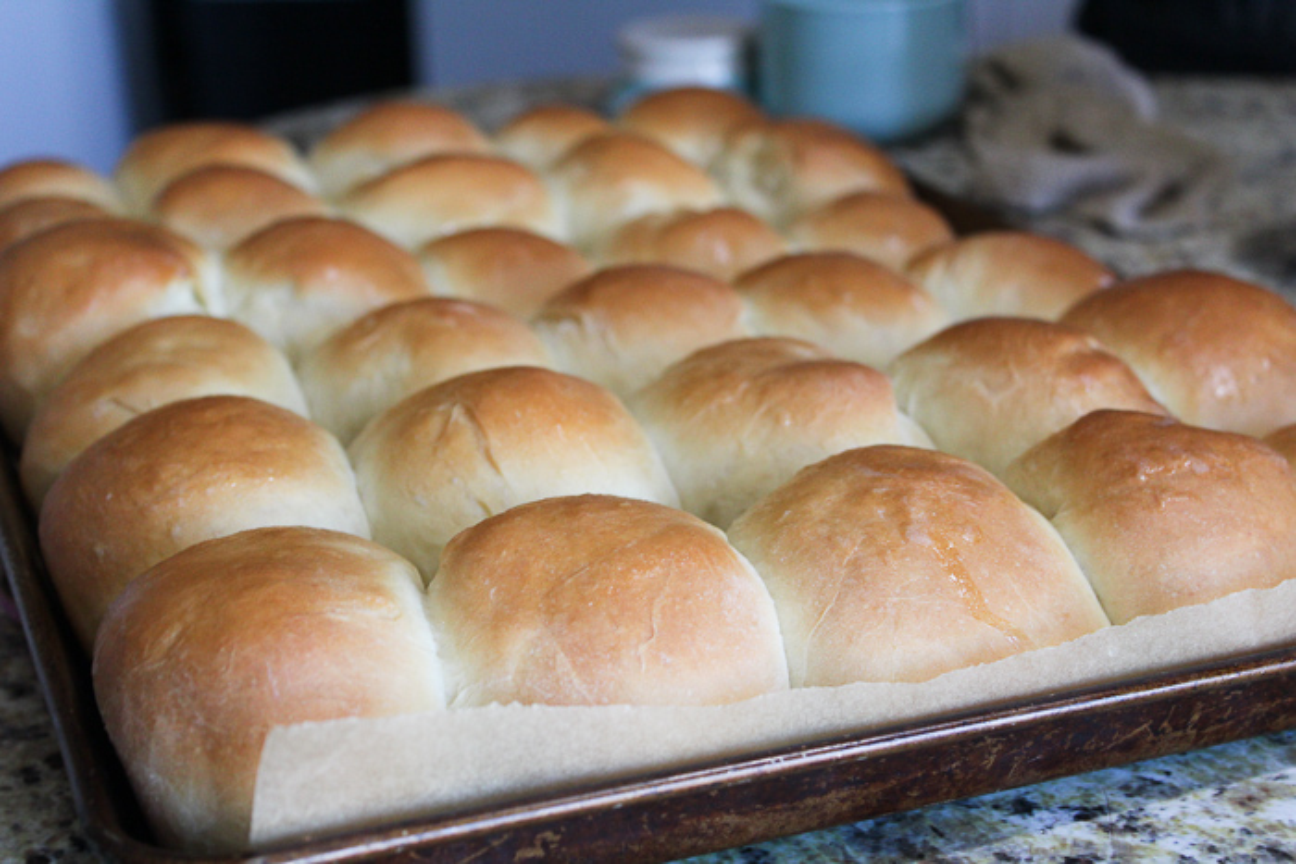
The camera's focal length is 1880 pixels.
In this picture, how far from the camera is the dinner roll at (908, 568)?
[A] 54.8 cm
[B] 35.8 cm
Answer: [B] 35.8 cm
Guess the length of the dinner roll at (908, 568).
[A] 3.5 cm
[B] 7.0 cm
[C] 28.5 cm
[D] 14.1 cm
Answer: [B] 7.0 cm
